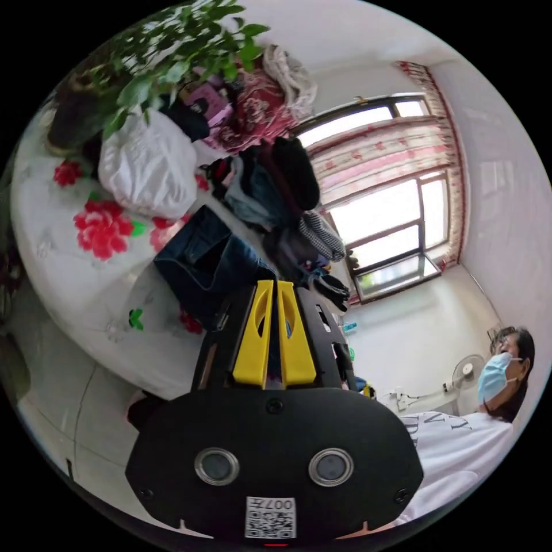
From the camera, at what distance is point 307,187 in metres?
0.59

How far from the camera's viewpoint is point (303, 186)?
0.58 m

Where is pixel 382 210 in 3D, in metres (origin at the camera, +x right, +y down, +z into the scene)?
(1.565, -1.042, 1.997)

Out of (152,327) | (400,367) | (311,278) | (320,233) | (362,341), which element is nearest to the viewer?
(152,327)

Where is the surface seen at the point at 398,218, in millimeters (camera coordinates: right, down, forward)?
(1892, -961, 2001)

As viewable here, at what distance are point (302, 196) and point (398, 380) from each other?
2.64 m

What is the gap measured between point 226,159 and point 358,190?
60.90 inches

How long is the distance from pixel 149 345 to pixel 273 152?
706 millimetres

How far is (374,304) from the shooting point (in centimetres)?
252.5

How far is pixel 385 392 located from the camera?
1.69m

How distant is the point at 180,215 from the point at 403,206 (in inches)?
108.99

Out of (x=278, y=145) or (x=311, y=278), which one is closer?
(x=278, y=145)

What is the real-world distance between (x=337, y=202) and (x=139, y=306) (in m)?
1.99

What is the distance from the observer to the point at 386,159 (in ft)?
4.32

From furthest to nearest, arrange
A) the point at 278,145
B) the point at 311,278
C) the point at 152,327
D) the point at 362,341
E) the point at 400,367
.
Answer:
the point at 362,341
the point at 400,367
the point at 311,278
the point at 278,145
the point at 152,327

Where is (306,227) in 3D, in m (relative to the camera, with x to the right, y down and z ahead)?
(0.143, -0.258, 0.758)

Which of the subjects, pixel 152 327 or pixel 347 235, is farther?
pixel 347 235

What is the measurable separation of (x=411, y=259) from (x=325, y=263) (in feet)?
8.90

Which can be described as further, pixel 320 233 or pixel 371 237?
pixel 371 237

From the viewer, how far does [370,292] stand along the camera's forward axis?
8.748 feet

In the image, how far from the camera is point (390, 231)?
2162 mm

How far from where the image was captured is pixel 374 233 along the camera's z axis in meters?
2.28

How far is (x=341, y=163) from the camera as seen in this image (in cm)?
147.0
